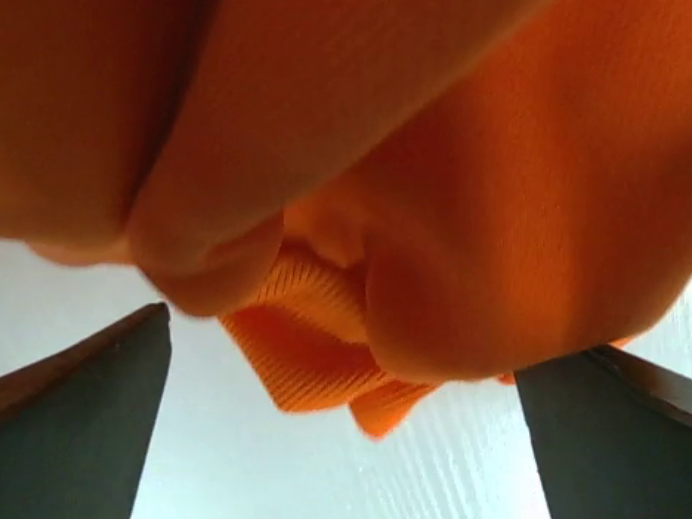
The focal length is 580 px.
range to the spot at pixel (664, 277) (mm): 103
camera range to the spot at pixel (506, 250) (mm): 101
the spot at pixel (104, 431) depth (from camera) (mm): 110
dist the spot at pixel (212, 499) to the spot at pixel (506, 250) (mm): 166
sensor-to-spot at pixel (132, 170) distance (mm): 90
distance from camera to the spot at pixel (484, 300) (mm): 106
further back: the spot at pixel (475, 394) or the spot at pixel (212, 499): spot at pixel (212, 499)
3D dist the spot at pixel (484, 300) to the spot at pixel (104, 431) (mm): 76
